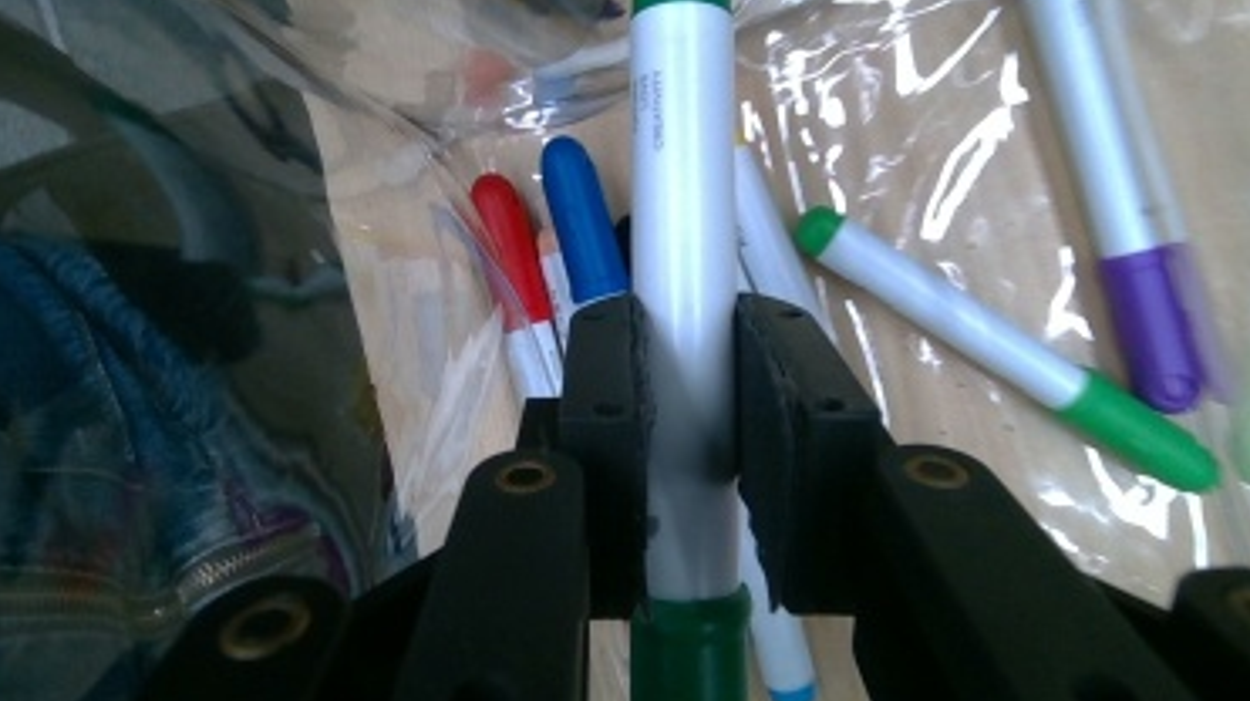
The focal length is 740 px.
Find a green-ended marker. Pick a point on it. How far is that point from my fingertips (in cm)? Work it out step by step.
Where the fingertips would meet: at (680, 346), depth ≈ 11.2 cm
Green-ended marker: at (1083, 395), depth ≈ 20.2 cm
Forward = object depth - fingertip depth = 20.2 - 11.2 = 9.0 cm
Right of the fingertips ≈ 11.9 cm
Down from the fingertips ≈ 1.9 cm
Straight-line distance = sqrt(forward^2 + right^2 + down^2) = sqrt(9.0^2 + 11.9^2 + 1.9^2) = 15.0 cm
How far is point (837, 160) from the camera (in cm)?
22.0
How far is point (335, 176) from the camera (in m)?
0.23
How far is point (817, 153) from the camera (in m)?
0.22
